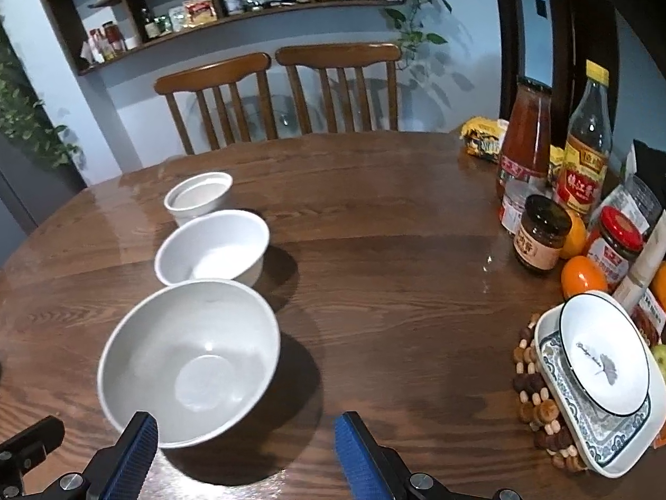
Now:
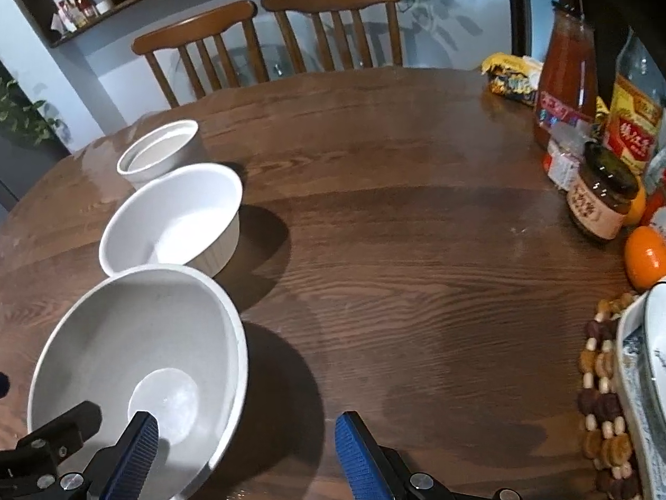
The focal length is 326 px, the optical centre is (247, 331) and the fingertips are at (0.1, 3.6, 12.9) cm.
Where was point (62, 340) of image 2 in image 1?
[126, 332]
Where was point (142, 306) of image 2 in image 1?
[194, 308]
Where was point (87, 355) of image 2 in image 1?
[144, 344]
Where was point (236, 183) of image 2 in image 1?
[263, 227]
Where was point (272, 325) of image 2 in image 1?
[286, 328]
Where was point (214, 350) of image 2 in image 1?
[250, 341]
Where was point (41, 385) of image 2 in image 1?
[108, 366]
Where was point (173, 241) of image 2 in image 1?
[208, 266]
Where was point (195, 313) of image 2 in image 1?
[238, 314]
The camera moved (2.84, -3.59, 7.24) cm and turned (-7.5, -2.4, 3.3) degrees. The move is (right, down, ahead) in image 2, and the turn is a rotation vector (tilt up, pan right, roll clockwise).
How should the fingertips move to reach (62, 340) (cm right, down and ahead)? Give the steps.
Match in image 1: (126, 332)
Lens distortion: too large to triangulate
Depth ≈ 18.3 cm
Right of the camera ≈ -11.7 cm
Down from the camera ≈ 0.6 cm
Offset = (right, down, depth) - fingertips = (-11.7, 0.6, 18.3) - (0.1, 3.6, 12.9) = (-11.8, -3.0, 5.4) cm
Would the fingertips close on that exact spot? no
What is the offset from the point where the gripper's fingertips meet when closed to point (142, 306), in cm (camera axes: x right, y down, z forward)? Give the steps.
Match in image 1: (194, 308)
Lens distortion: small
With the camera's turn undone = (194, 308) rotated by (7.5, 2.4, -3.3) degrees = (205, 268)
Disparity in x = 205 - 142 = 63 px
Pixels from centre = 205 - 247 = -42 px
Depth = (focal length * move right - pixels from centre * move ahead) / disparity = (326 * 2.84 - (-42) * 7.24) / 63 = (925.84 - (-304.08)) / 63 = 1229.92 / 63 = 19.5 cm
Right of the camera ≈ -6.5 cm
Down from the camera ≈ -1.6 cm
Offset = (right, down, depth) - fingertips = (-6.5, -1.6, 19.5) - (0.1, 3.6, 12.9) = (-6.6, -5.2, 6.6) cm
Would the fingertips close on that exact spot? no
